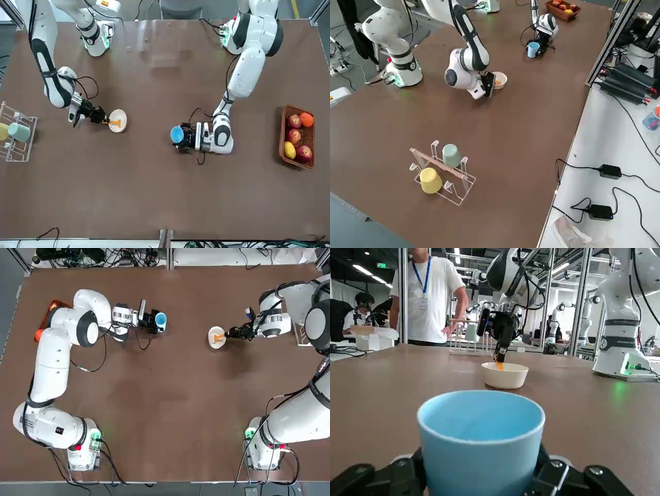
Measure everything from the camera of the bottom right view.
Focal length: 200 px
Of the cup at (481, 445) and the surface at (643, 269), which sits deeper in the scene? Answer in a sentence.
Of the cup at (481, 445) and the surface at (643, 269), the more distant from the viewpoint is the surface at (643, 269).
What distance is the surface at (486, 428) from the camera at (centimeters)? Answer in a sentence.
From where the picture was taken, the surface at (486, 428) is about 14.9 cm away.
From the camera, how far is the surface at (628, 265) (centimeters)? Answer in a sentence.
From where the picture was taken, the surface at (628, 265) is about 64.0 cm away.
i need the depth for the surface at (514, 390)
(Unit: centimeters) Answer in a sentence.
Measured from the camera, the surface at (514, 390) is 47.1 cm away.
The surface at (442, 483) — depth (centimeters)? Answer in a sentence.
Seen from the camera, the surface at (442, 483) lies at a depth of 9.4 cm.
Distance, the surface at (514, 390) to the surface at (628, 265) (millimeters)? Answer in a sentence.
The surface at (514, 390) and the surface at (628, 265) are 573 mm apart.
